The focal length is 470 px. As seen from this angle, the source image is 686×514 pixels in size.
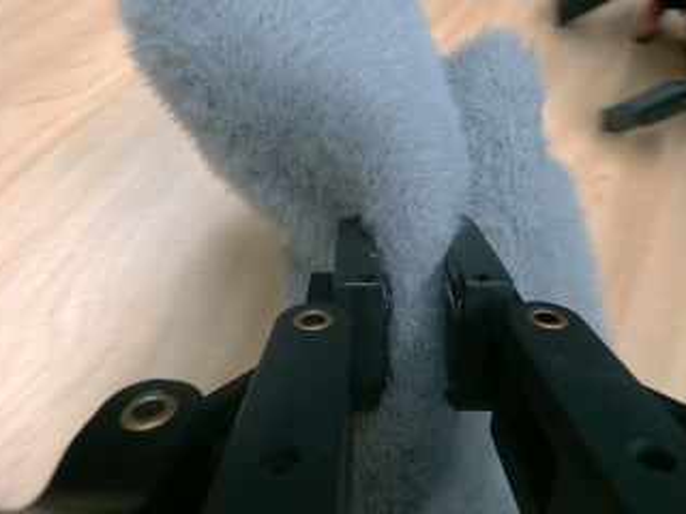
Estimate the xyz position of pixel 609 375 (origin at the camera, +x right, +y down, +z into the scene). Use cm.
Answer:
(3.5, 1.6, 5.9)

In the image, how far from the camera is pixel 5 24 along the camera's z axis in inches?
8.30

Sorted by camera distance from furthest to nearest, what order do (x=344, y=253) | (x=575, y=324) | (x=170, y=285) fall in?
(x=170, y=285) → (x=344, y=253) → (x=575, y=324)

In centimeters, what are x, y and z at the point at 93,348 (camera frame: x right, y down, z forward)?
(-8.8, 3.2, 17.0)

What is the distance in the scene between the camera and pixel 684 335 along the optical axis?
221mm

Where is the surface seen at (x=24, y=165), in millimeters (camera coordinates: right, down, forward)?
(-125, -36, 189)

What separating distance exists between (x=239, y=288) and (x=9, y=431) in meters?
0.086

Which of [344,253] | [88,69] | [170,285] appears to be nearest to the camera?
[344,253]

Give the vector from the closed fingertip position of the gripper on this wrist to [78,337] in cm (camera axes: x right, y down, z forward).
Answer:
(-11.0, 2.7, 5.9)

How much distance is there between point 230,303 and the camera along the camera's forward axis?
185 millimetres

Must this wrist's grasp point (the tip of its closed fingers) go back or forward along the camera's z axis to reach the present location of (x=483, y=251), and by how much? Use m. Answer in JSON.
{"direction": "back", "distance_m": 0.018}

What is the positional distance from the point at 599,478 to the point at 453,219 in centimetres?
6.5

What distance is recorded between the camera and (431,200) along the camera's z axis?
99 millimetres

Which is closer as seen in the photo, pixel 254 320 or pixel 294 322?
pixel 294 322

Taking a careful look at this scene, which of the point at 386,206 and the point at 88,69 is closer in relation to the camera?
the point at 386,206

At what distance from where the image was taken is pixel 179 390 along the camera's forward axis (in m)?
0.064

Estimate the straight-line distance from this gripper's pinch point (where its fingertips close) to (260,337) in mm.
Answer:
91

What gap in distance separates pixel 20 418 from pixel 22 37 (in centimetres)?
16.1

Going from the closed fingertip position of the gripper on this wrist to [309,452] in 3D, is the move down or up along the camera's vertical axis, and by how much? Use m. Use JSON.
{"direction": "down", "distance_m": 0.019}

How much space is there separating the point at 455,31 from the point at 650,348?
0.661 feet

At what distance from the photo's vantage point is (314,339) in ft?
0.233

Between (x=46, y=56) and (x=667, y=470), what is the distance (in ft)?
0.835

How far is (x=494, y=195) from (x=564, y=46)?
8.98 inches

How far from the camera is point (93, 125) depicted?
201mm

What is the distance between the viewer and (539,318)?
75mm

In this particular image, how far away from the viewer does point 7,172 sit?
0.187m

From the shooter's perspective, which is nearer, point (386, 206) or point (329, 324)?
point (329, 324)
